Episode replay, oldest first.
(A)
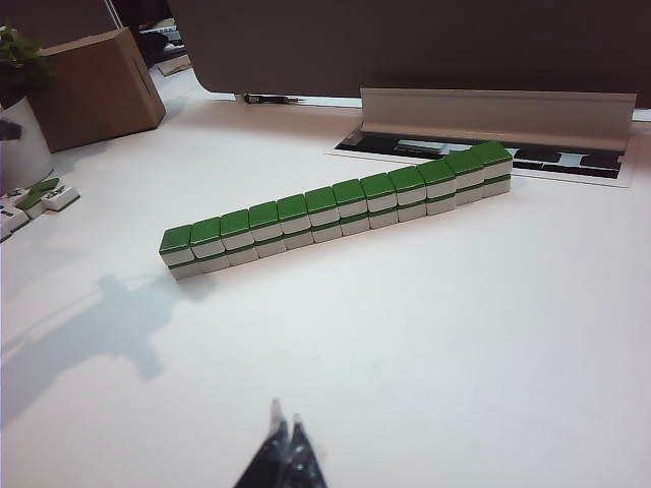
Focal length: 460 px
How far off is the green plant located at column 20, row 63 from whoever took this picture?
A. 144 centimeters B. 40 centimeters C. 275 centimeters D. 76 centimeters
D
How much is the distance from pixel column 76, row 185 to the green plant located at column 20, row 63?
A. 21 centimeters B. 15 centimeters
A
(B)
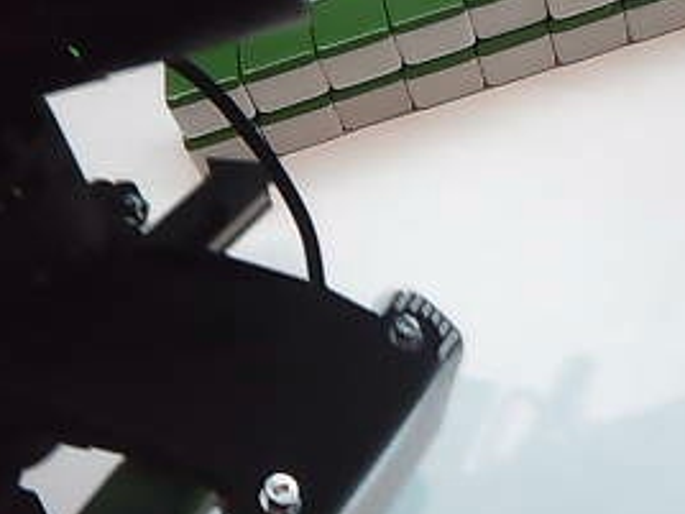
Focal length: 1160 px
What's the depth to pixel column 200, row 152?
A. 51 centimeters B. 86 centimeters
A
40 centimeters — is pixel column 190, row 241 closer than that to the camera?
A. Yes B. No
A
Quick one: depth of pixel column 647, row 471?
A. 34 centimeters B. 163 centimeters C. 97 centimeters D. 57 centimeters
A
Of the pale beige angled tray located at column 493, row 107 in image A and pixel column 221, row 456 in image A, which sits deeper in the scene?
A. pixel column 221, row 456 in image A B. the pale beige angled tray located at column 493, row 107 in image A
B
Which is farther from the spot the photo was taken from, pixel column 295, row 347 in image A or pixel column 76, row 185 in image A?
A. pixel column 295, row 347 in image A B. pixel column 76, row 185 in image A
B
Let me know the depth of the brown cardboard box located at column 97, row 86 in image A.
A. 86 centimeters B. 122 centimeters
A
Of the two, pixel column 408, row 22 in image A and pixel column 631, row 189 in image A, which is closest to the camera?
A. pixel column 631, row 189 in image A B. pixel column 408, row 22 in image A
A
